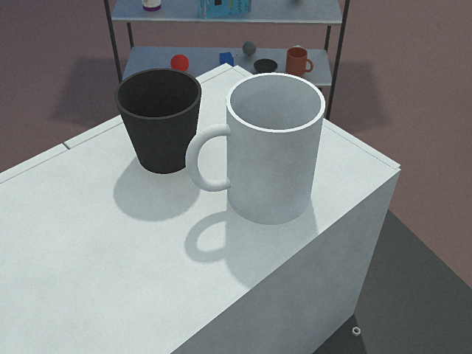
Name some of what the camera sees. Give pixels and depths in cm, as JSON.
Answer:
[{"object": "mug", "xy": [264, 155], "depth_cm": 38.5}]

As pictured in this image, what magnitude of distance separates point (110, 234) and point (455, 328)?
49.0 cm

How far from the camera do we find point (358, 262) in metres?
0.57

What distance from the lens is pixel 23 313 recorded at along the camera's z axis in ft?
1.25

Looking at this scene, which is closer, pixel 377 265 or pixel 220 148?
pixel 220 148

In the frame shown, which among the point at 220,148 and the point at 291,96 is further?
the point at 220,148

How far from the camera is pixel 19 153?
1982mm

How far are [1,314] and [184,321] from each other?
13.7 cm

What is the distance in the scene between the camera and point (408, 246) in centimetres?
76.9

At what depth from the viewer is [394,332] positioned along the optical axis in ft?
2.19

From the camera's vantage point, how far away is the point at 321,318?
58.8cm

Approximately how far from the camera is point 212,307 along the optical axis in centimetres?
38.5

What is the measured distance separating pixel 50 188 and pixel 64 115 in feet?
5.87

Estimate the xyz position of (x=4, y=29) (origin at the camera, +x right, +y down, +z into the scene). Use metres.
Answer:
(-1.211, -0.771, 2.653)

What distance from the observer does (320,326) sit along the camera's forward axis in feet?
1.98

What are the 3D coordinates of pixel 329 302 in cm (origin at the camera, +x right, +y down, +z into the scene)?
(10.5, 14.1, 57.2)

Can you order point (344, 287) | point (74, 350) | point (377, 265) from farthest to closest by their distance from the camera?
1. point (377, 265)
2. point (344, 287)
3. point (74, 350)

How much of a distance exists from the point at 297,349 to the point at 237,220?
0.23 metres
